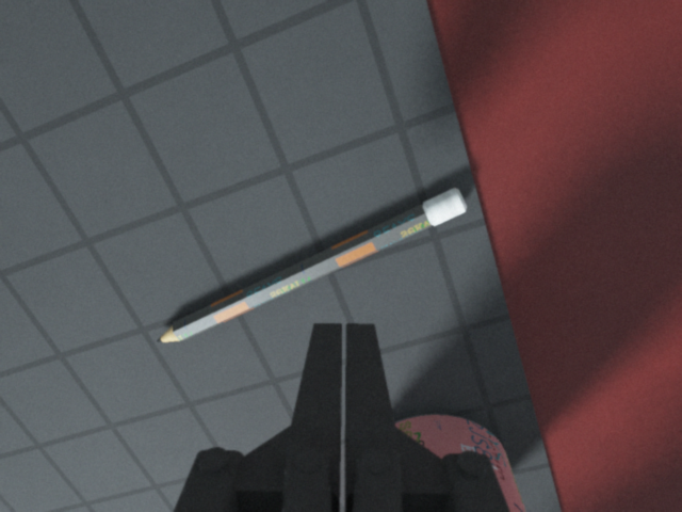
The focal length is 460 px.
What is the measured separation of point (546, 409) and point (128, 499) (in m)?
0.207

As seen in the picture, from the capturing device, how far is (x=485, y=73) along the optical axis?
0.479ft

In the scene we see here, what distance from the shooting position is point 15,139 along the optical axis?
16.0 cm

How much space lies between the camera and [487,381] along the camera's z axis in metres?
0.192

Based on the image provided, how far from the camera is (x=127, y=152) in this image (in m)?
0.160

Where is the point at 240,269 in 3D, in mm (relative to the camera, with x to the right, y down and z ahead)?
(-39, 5, 176)

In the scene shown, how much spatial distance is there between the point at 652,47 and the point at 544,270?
0.257 ft

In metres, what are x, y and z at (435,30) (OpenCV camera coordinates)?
(0.029, -0.069, 0.142)

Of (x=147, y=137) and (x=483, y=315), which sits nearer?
(x=147, y=137)

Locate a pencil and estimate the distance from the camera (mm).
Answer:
(320, 265), 164 mm

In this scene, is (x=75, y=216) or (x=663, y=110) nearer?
(x=663, y=110)

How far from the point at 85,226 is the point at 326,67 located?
0.107 metres

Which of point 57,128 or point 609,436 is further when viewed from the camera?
point 609,436

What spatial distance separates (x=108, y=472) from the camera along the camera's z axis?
22.5 cm

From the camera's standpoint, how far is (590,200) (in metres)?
0.161

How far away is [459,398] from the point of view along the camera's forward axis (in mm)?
196

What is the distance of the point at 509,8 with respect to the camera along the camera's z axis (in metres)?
0.138
